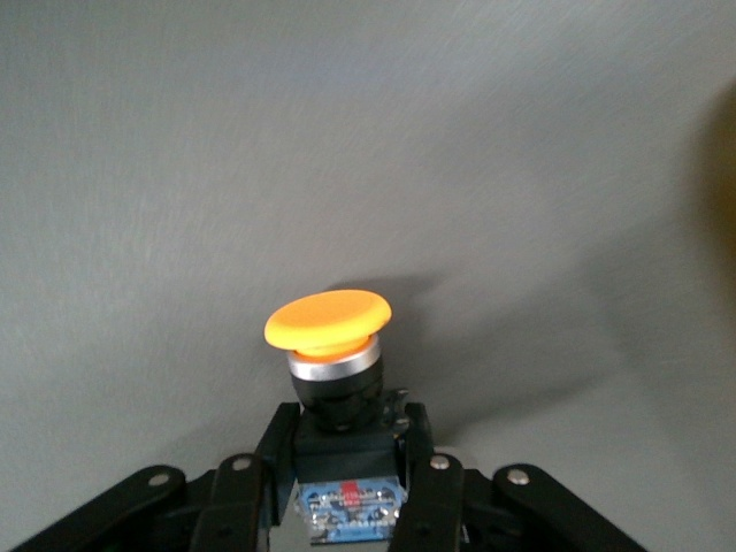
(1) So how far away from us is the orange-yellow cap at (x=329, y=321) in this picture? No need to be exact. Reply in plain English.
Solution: Approximately 5 inches.
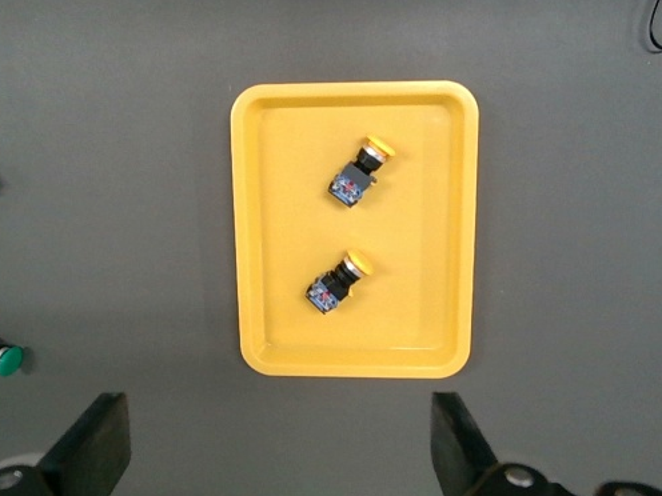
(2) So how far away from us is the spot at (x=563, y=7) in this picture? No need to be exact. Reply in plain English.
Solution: Approximately 21 inches.
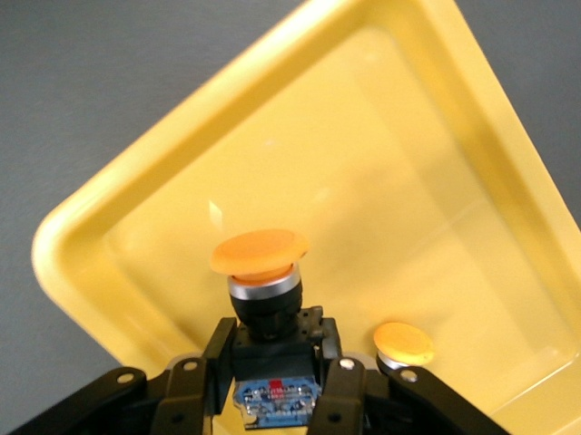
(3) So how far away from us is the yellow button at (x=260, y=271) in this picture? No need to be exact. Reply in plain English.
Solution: Approximately 5 inches.
